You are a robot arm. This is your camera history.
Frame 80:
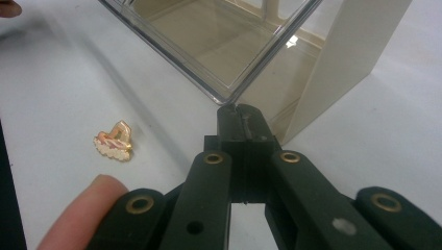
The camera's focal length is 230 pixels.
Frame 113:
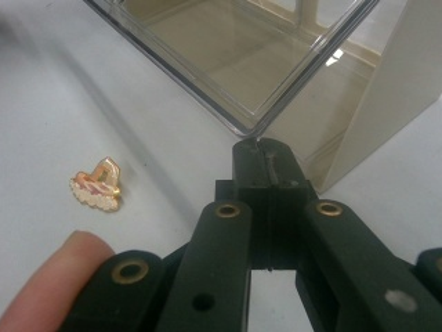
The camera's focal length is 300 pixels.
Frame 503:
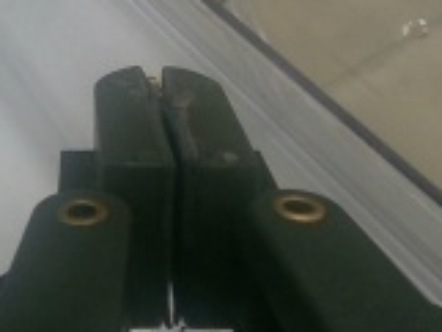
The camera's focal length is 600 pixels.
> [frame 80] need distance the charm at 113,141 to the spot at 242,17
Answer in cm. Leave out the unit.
21.6
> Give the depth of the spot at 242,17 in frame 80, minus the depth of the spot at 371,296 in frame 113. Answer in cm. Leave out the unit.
23.8
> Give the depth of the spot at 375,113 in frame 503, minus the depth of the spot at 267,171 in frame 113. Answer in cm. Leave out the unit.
13.0
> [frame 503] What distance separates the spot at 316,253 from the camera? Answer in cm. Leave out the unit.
7.0
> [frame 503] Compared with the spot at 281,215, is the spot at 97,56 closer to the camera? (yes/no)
No.
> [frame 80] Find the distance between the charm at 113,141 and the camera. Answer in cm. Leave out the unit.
18.1
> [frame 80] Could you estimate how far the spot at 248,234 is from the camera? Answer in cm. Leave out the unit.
14.0
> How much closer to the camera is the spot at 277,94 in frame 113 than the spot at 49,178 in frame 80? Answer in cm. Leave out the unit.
7.4
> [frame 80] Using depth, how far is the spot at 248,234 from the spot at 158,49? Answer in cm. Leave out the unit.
12.5
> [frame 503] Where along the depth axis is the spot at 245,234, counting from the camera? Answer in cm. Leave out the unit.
7.6
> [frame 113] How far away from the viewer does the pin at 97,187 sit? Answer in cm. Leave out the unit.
18.4
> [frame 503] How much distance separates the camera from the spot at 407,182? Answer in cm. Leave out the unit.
20.7
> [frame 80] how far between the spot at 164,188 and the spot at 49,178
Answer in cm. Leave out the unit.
9.4
